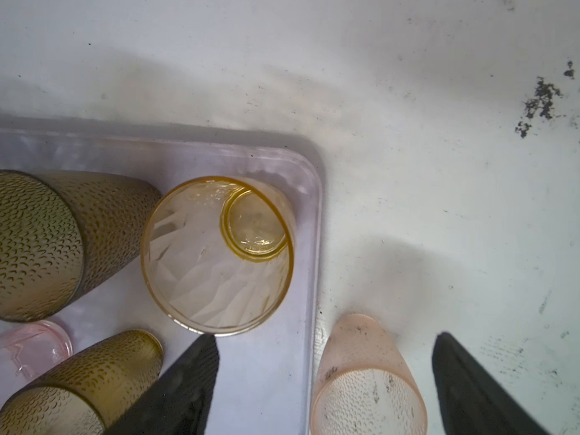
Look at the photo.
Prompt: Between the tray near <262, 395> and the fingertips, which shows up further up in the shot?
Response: the fingertips

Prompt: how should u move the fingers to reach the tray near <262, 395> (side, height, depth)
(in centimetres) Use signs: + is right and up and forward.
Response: (-6, -19, 9)

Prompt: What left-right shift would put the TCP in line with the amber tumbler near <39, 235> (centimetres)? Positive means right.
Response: -15

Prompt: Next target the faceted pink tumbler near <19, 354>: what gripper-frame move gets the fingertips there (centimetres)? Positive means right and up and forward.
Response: (-28, -16, 10)

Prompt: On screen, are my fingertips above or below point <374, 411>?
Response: above

